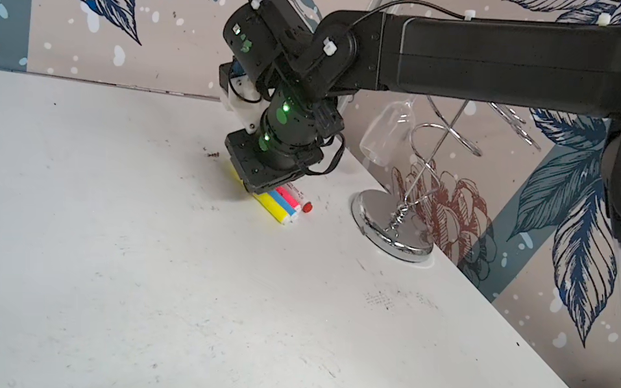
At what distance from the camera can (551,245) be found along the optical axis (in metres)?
0.683

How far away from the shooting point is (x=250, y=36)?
0.432 meters

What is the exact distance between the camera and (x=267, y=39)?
426 mm

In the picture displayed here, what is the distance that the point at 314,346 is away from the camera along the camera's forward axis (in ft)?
1.448

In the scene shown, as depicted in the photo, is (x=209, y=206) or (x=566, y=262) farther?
(x=566, y=262)

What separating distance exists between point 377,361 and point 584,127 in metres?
0.461

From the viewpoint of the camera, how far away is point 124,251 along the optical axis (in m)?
0.422

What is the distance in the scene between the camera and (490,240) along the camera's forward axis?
753 millimetres

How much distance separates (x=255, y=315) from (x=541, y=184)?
511 millimetres

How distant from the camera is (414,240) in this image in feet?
2.267

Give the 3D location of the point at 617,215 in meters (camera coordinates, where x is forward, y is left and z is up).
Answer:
(0.284, -0.206, -0.014)

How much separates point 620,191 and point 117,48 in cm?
64.3

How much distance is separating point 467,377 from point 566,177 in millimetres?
343

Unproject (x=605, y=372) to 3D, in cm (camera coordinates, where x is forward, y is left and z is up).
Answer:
(63.5, -45.1, -25.5)

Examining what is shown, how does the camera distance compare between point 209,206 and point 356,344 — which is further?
point 209,206

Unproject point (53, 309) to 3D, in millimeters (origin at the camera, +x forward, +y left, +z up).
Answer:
(346, 198, -84)

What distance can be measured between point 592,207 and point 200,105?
0.624m

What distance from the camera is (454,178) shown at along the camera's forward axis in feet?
2.615

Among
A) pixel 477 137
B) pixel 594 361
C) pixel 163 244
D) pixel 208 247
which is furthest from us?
pixel 477 137

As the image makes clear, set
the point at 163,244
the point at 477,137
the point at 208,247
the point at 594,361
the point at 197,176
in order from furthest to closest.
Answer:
the point at 477,137
the point at 594,361
the point at 197,176
the point at 208,247
the point at 163,244

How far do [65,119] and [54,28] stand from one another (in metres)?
0.143

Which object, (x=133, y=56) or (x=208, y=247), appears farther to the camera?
(x=133, y=56)

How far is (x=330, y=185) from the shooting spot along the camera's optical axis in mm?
732
